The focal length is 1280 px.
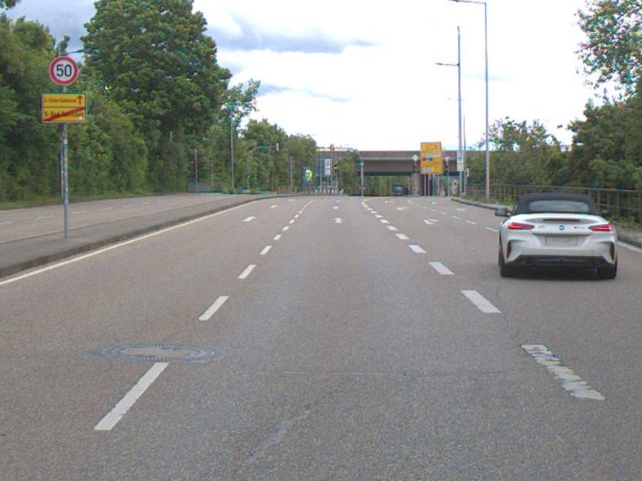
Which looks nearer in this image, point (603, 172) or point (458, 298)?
point (458, 298)

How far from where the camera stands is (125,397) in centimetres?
902

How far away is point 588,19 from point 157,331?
2784cm

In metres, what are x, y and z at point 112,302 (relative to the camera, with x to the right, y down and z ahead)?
(-2.51, 0.71, 15.90)

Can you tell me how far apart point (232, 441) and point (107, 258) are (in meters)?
16.7

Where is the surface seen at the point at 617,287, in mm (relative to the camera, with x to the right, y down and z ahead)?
(4326, 655, 18518)

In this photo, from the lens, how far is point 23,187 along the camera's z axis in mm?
63324

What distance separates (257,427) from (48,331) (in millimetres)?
5228

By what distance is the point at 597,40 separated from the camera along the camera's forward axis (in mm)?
38308

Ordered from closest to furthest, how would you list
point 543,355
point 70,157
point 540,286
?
1. point 543,355
2. point 540,286
3. point 70,157

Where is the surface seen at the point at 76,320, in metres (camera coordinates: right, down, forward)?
(-2.53, 0.80, 13.76)

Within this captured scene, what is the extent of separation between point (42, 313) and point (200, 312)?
1.72 metres

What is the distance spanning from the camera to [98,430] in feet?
25.8

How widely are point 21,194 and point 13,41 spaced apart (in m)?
7.97

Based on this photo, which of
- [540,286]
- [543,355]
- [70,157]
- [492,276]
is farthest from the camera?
[70,157]

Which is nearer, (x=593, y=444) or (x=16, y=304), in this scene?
(x=593, y=444)

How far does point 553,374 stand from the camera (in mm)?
10089

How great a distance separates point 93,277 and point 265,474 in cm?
1315

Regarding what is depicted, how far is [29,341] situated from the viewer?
12.1 metres

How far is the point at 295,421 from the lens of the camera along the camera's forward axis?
816cm

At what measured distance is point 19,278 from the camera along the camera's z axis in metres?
19.4

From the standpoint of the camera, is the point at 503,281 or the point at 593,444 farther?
the point at 503,281

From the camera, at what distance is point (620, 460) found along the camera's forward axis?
7.04m
